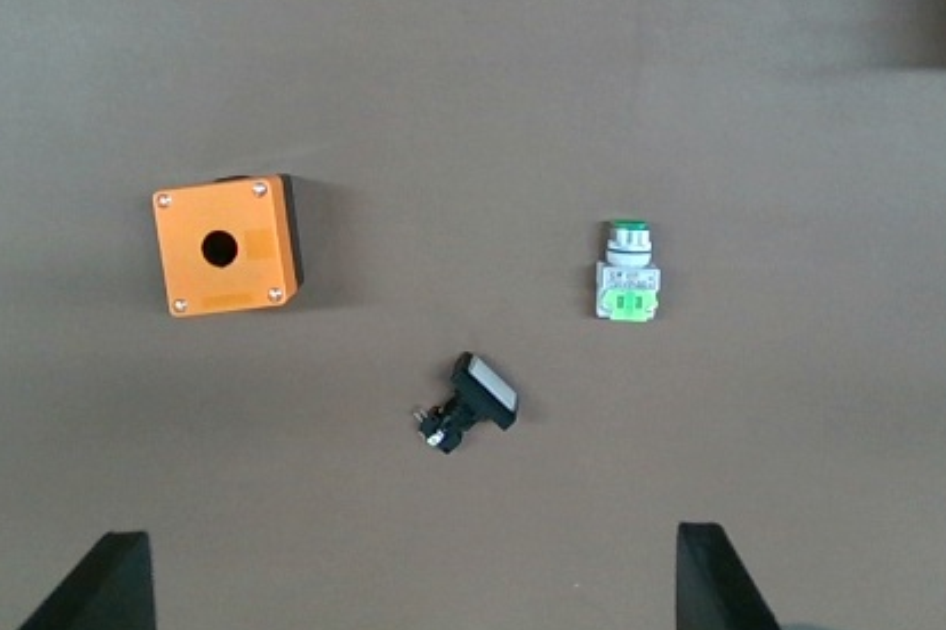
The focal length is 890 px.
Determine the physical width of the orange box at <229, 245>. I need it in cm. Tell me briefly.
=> roughly 7.9 cm
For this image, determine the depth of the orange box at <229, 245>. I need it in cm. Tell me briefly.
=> The depth is 53.6 cm.
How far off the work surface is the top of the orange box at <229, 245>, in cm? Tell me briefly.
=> Its top is 6.3 cm up.
